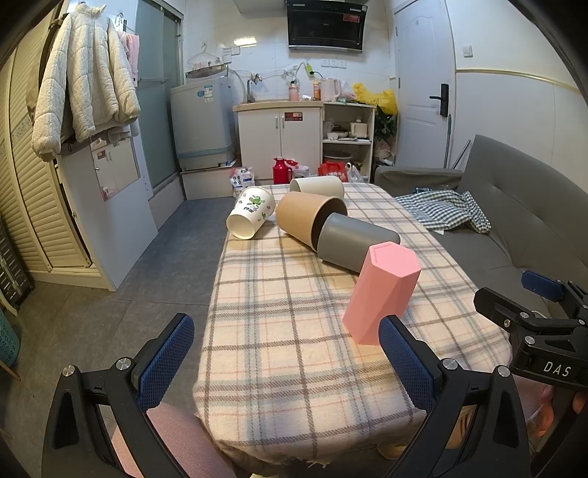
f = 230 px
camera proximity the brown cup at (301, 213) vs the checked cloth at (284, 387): checked cloth
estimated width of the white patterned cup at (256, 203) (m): 0.06
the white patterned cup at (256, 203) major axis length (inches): 4
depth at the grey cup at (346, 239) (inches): 11
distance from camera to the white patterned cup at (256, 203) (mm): 379
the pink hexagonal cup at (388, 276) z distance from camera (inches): 7
